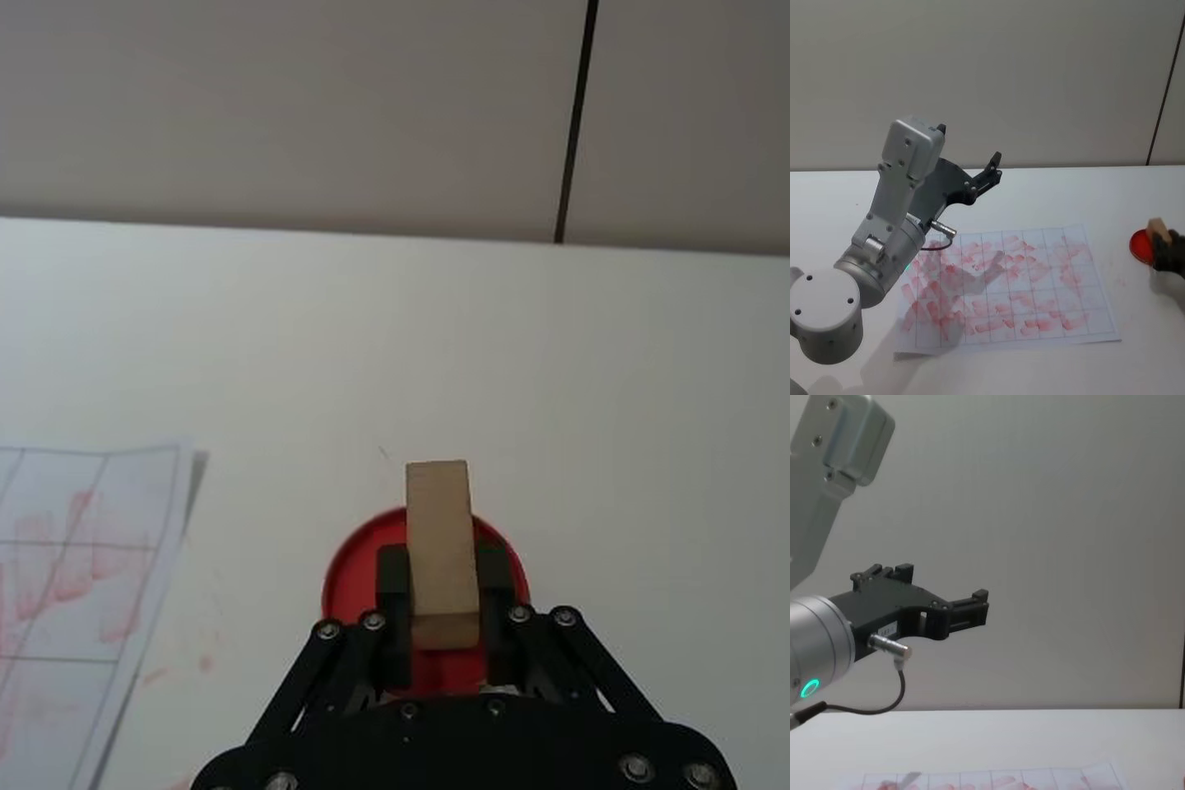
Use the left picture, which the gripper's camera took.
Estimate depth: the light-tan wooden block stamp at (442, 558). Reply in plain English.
Close to 165 millimetres.
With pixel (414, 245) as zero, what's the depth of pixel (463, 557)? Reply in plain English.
-155 millimetres, approximately.
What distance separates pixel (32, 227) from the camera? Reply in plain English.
It's roughly 347 millimetres from the lens.
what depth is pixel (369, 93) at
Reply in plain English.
287 millimetres or so.
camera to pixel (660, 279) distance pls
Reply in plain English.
Estimated at 291 millimetres.
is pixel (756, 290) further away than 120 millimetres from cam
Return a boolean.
True
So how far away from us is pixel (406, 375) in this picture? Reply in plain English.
Looks like 270 millimetres.
